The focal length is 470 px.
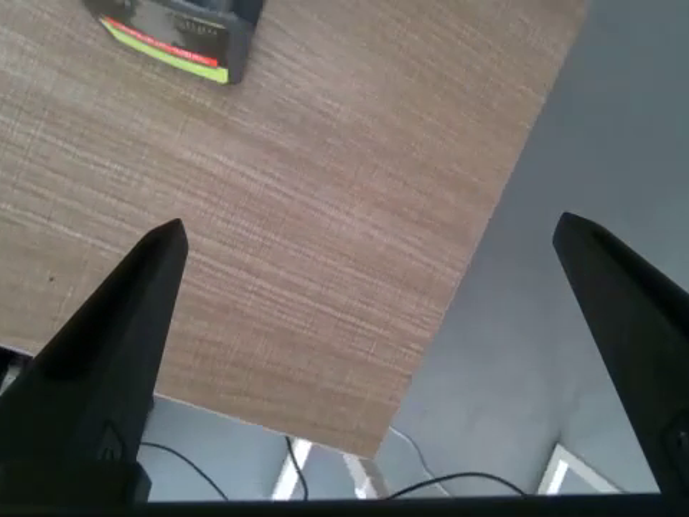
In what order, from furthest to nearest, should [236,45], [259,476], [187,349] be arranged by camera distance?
[259,476] > [187,349] > [236,45]

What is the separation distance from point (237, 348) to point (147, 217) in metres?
0.09

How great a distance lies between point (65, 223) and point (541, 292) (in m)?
1.21

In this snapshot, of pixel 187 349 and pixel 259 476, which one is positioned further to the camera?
pixel 259 476

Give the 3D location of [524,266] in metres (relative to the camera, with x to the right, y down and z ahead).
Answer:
(0.458, 0.019, 1.204)

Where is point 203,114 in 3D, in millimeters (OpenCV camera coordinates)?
(-72, -73, 234)

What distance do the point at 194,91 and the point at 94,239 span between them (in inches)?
3.54

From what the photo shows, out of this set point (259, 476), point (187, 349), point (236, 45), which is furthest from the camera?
point (259, 476)

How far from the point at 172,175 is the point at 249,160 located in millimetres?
40

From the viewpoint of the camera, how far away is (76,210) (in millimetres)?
226

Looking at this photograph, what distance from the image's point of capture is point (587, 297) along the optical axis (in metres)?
0.11

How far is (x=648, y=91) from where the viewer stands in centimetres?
119.7

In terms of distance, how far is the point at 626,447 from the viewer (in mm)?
1362

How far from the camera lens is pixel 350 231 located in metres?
0.27

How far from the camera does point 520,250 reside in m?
1.19

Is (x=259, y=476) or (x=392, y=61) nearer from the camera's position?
(x=392, y=61)

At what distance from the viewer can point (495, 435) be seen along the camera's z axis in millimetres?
1256

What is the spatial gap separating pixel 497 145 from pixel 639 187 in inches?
46.59

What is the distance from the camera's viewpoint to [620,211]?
123.8 centimetres

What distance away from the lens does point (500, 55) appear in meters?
0.27

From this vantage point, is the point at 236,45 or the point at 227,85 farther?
the point at 227,85

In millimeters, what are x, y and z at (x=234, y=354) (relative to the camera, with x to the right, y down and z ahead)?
(-62, 54, 262)
